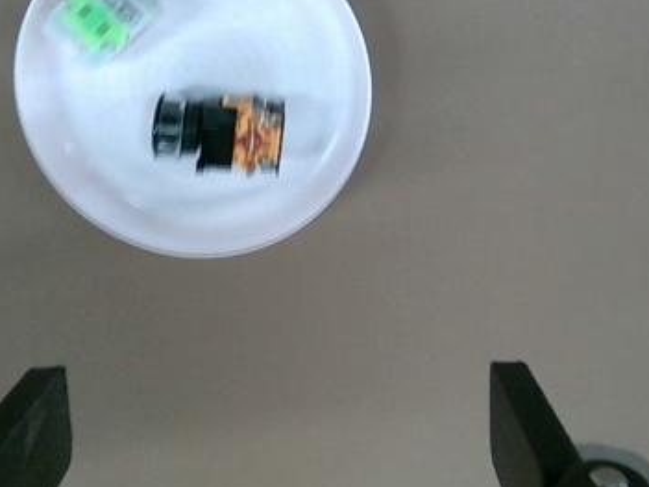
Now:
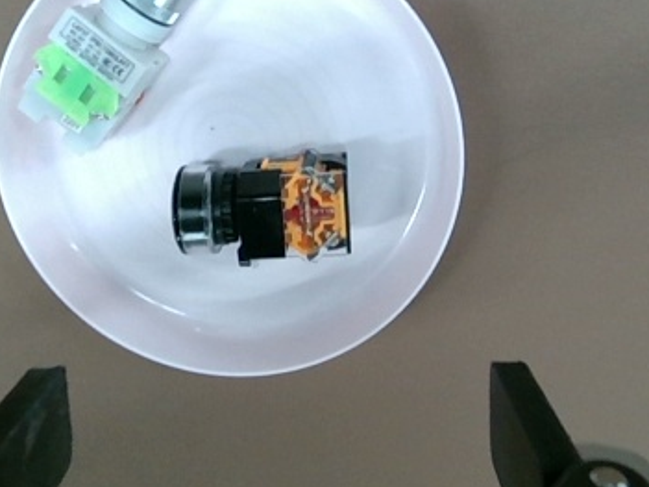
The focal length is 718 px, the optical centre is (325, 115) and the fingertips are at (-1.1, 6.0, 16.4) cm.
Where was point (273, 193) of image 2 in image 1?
[229, 125]
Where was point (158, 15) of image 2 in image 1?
out of view
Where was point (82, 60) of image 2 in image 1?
[103, 3]
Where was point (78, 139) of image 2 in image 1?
[86, 61]
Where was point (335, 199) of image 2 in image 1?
[273, 134]
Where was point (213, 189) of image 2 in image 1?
[185, 115]
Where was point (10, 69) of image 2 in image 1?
out of view
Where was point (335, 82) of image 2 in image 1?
[285, 49]
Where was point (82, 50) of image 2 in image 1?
out of view
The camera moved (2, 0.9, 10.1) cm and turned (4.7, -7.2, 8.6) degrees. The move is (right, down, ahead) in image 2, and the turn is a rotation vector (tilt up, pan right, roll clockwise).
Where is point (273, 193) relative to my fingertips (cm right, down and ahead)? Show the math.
Same point in image 1: (229, 125)
Lens distortion: small
Without the rotation = (229, 125) rotated by (-4.7, 7.2, -8.6) degrees = (326, 191)
Shift in x = 326 - 273 = 53 px
Pixels from centre = 326 - 325 = 1 px
Depth = (focal length · move right - pixels from centre · move ahead) / shift = (718 · 2 - 1 · 10.1) / 53 = (1436 - 10.1) / 53 = 1425.9 / 53 = 26.9 cm
Right of the camera = (x - centre x) · depth / focal length = (273 - 325) · 26.9 / 718 = -1.9 cm
Down from the camera = (y - centre y) · depth / focal length = (193 - 115) · 26.9 / 718 = 2.9 cm
From the fingertips = (right, down, depth) - fingertips = (-1.9, 2.9, 26.9) - (-1.1, 6.0, 16.4) = (-0.8, -3.1, 10.5) cm
If I closed now, would that point be between the fingertips? no
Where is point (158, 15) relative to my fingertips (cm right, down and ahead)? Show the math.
Same point in image 1: out of view, so can't triangulate
Depth by eye ≈ 26.2 cm
Right of the camera = (x - centre x) · depth / focal length = (158 - 325) · 26.2 / 718 = -6.1 cm
Down from the camera = (y - centre y) · depth / focal length = (15 - 115) · 26.2 / 718 = -3.6 cm
From the fingertips = (right, down, depth) - fingertips = (-6.1, -3.6, 26.2) - (-1.1, 6.0, 16.4) = (-5.0, -9.6, 9.8) cm
If I closed now, would that point be between the fingertips? no
